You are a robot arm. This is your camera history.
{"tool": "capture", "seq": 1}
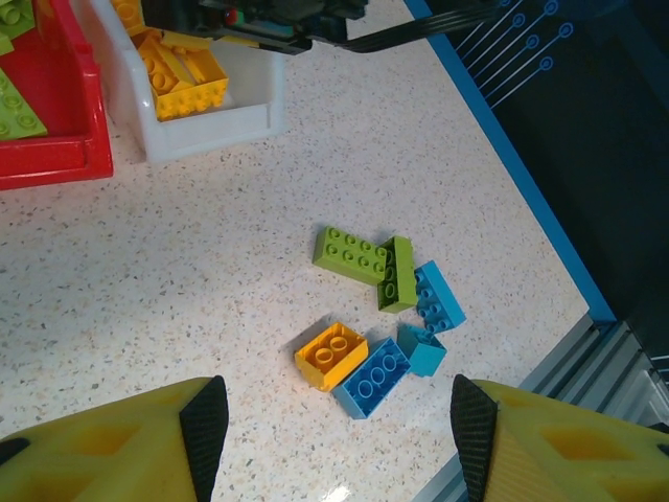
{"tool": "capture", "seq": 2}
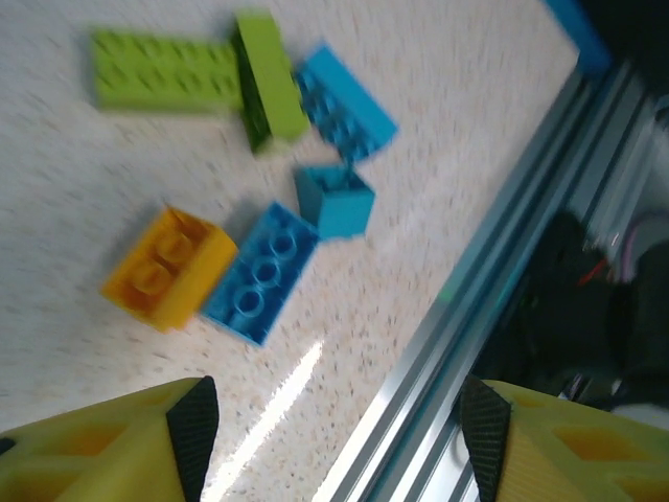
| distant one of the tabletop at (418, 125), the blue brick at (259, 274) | the tabletop |
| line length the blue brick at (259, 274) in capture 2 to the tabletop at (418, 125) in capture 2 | 15.8 cm |
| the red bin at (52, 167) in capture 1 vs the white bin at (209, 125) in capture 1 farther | the white bin |
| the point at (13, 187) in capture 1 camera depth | 24.3 cm |
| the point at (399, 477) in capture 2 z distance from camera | 23.5 cm |
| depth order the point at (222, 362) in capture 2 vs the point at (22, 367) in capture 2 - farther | the point at (222, 362) in capture 2 |
